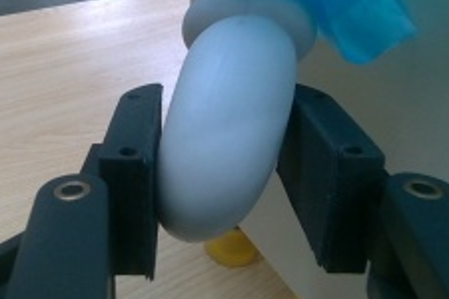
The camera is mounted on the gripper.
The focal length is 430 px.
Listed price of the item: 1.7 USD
**Okay, and how long is the item at (224,146)? Answer in a sentence.**
It's 2 inches long.

**How much jaw opening does the item at (224,146) require? Tell me briefly.**
Something like 1 inch.

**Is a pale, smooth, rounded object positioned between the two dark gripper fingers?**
Yes, it is.

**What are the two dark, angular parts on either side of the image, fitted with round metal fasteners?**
They are the fingers of a gripper.

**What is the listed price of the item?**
The listed price of the item is 1.7 USD.

**Give the depth of the item at (224,146) relative to the camera. Tell me briefly.**
3 inches, roughly.

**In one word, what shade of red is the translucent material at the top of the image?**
Blue

